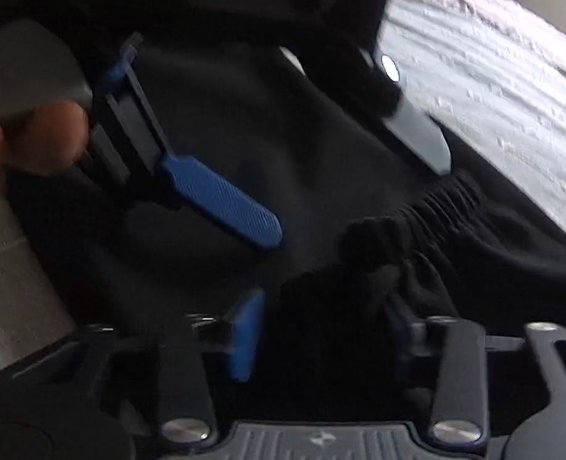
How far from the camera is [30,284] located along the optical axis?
165mm

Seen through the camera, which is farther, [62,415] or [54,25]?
[54,25]

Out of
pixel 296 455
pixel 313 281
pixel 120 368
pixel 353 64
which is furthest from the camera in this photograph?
pixel 313 281

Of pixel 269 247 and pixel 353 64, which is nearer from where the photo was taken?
pixel 353 64

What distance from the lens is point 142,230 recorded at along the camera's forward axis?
6.94 inches

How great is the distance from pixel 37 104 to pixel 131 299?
0.08 m

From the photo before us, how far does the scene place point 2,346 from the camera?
0.464 ft

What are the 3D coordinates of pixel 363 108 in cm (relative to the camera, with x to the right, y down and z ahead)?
(2.3, -3.5, 13.0)

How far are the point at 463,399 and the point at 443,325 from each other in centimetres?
2.8

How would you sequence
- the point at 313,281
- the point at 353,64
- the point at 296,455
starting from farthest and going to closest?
the point at 313,281 > the point at 353,64 > the point at 296,455

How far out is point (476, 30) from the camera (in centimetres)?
70.2

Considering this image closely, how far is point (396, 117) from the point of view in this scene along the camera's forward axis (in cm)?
13.4

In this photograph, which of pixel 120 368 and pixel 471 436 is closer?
pixel 471 436

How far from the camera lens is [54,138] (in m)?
0.09

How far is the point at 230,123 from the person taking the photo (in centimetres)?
23.1

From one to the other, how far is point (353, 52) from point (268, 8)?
27 mm

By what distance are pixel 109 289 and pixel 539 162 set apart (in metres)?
0.38

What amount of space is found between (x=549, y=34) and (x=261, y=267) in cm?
116.0

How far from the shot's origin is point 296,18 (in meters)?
0.12

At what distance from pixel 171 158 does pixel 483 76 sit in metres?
0.47

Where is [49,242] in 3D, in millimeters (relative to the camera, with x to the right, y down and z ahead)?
(-99, 7, 177)

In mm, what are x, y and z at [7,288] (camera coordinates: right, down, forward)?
(-112, 26, 160)

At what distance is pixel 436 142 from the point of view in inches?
5.86
